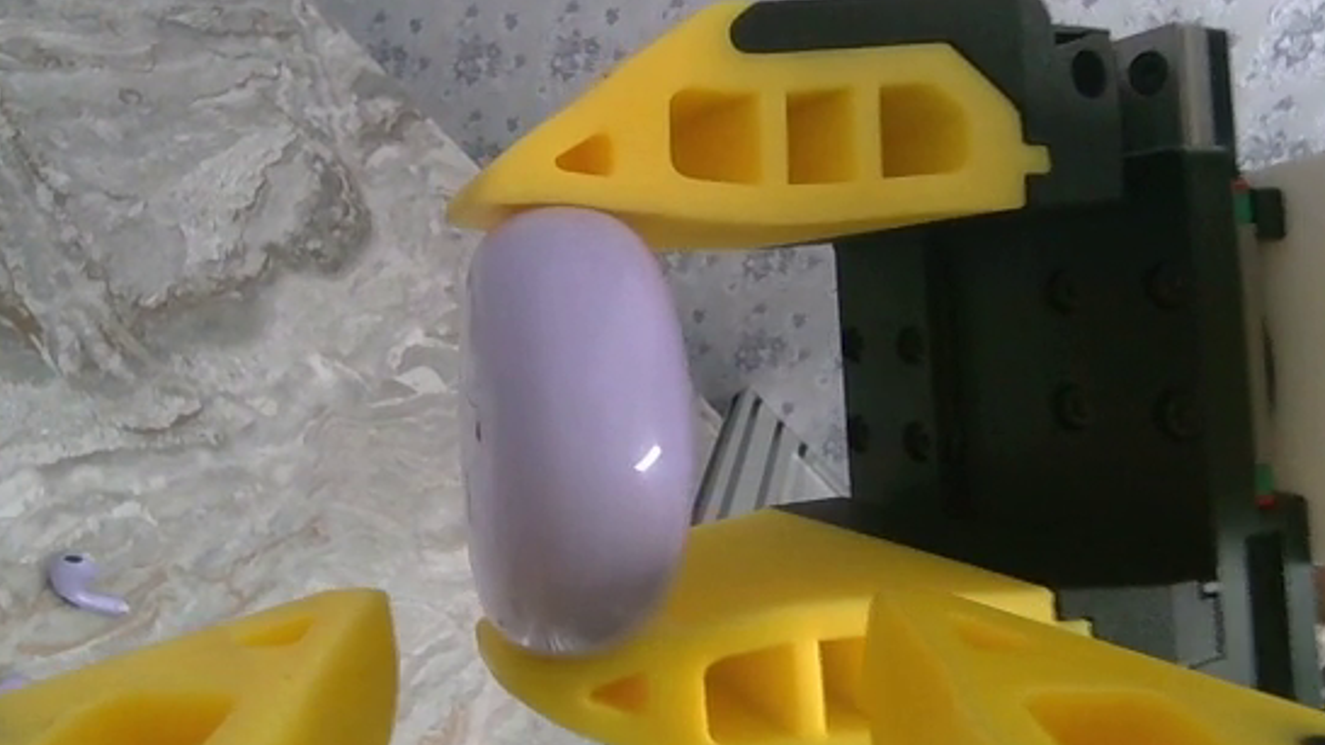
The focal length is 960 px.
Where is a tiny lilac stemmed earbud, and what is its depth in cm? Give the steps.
Position in the image: (74, 571)
Edge pixels: (58, 557), (104, 613)
Span in pixels = sqrt((104 - 58)**2 + (613 - 557)**2) = 72 px
Physical span ~ 2.8 cm
Distance from the camera = focal length * physical span / span in pixels = 960 * 2.8 / 72 = 37.3 cm
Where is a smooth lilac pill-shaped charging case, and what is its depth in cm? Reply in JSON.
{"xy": [581, 401], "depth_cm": 8.5}
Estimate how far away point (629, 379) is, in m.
0.087
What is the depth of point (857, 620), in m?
0.105
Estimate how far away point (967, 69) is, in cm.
10.8
